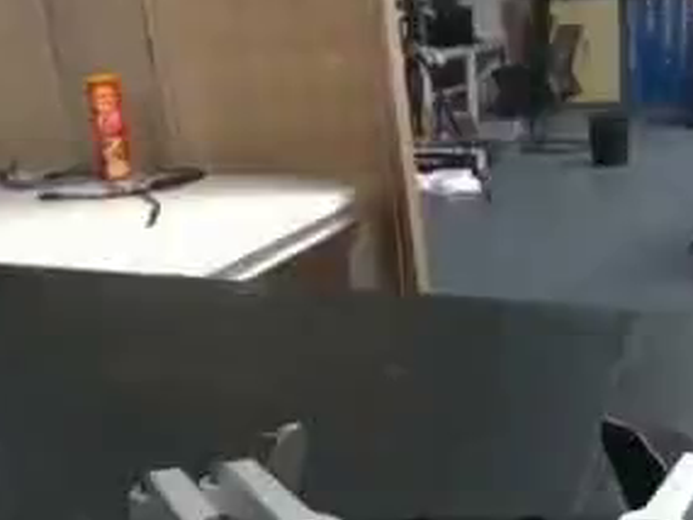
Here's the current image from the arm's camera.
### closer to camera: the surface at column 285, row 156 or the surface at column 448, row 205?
The surface at column 285, row 156 is the nearer one.

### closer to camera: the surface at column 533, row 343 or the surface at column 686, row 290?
The surface at column 533, row 343 is the nearer one.

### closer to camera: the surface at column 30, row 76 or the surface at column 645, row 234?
The surface at column 30, row 76 is the nearer one.

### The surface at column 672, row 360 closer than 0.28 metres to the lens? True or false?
false

